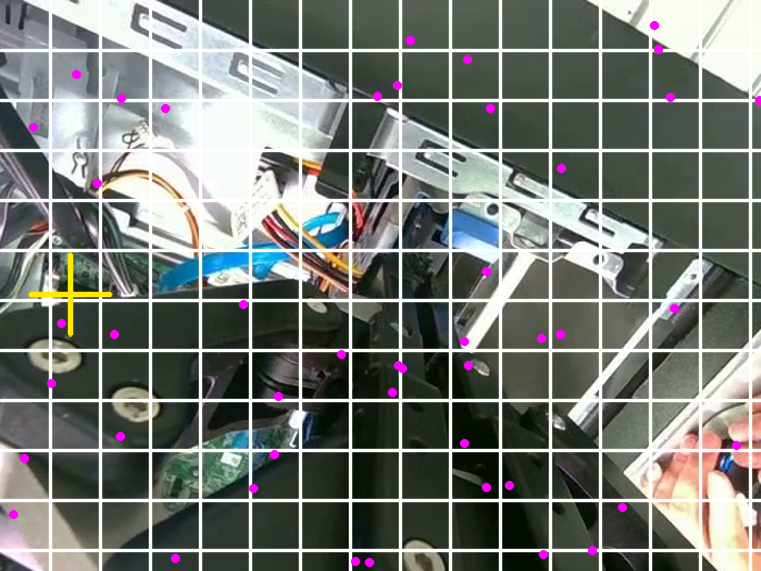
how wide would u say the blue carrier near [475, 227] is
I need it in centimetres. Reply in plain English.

Looks like 1.0 centimeters.

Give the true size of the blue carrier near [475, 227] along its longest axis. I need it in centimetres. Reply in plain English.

Around 1.7 centimeters, longest side.

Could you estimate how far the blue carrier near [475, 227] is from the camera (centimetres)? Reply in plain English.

15.0 centimeters.

